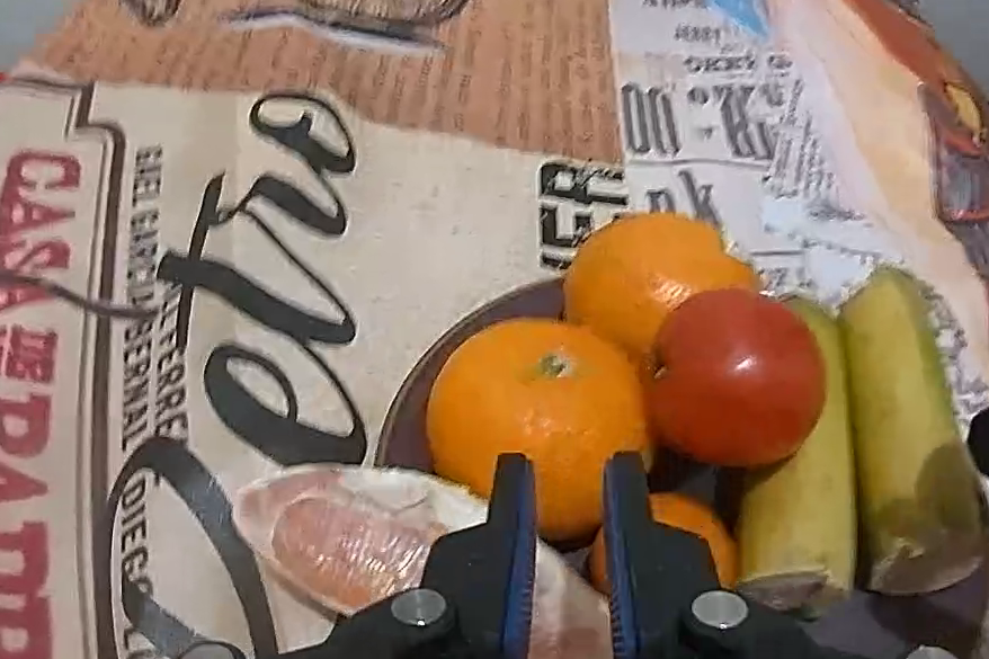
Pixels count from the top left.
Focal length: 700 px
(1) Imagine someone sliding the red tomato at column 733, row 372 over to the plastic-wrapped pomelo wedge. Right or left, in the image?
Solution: left
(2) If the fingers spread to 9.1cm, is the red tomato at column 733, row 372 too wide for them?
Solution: no
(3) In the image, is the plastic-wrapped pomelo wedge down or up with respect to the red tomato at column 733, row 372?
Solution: down
